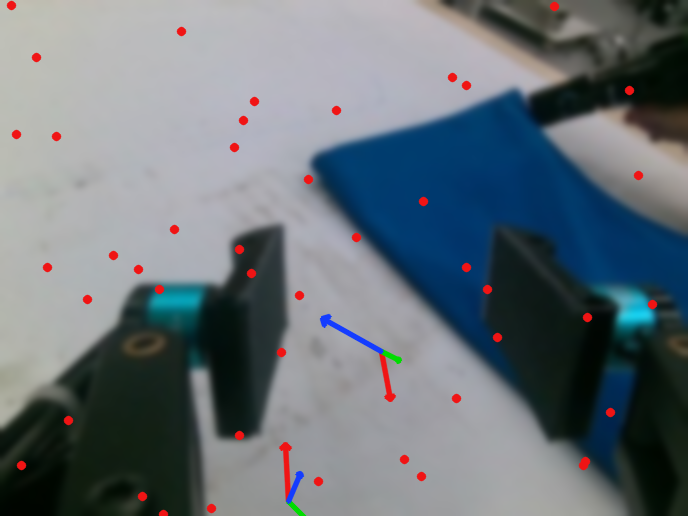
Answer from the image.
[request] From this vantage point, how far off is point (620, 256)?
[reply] Estimated at 27.3 centimeters.
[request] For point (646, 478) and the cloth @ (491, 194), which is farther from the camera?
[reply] Farther: the cloth @ (491, 194)
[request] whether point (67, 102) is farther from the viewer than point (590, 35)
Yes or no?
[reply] no
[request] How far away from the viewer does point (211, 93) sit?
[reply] Close to 30.1 centimeters.
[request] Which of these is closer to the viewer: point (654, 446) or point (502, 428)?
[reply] Point (654, 446) sits closer.
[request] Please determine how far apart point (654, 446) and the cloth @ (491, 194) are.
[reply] About 22.6 centimeters.
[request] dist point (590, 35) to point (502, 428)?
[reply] It's about 310.8 centimeters.
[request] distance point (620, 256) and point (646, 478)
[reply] Close to 23.7 centimeters.
